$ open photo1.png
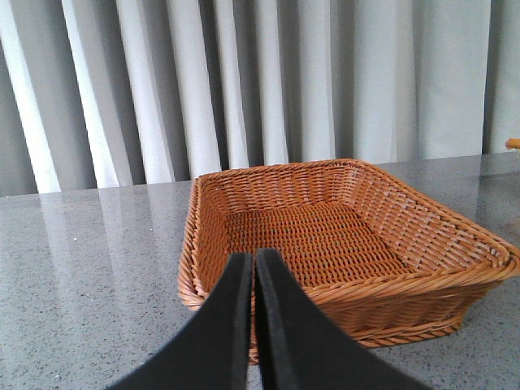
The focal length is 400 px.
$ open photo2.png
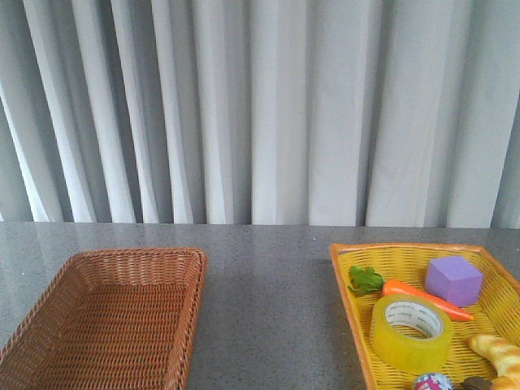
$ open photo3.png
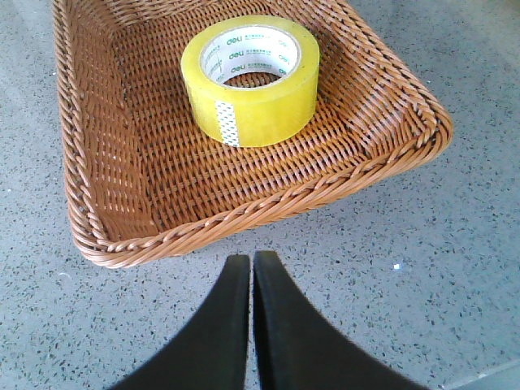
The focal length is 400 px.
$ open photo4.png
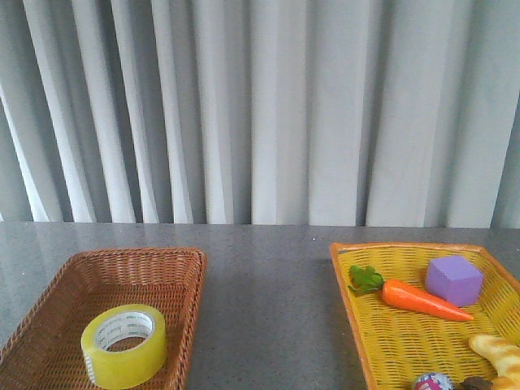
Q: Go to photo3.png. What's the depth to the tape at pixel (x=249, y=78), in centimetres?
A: About 37.5 centimeters
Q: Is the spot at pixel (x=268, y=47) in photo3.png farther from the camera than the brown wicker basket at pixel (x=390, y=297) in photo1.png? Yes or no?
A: Yes
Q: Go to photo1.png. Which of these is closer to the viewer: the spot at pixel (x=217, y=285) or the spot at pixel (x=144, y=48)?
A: The spot at pixel (x=217, y=285)
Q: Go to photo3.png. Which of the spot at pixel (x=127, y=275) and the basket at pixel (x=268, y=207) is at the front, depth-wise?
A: The basket at pixel (x=268, y=207)
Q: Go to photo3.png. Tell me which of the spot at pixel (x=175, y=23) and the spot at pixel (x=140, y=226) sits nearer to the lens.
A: The spot at pixel (x=140, y=226)
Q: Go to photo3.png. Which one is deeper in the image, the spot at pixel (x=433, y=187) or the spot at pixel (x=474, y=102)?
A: The spot at pixel (x=474, y=102)
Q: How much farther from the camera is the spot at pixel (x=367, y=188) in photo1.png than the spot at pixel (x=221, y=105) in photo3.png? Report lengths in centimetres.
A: 22.0 centimeters
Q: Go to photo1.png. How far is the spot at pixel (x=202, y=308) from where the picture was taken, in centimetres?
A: About 8.2 centimeters
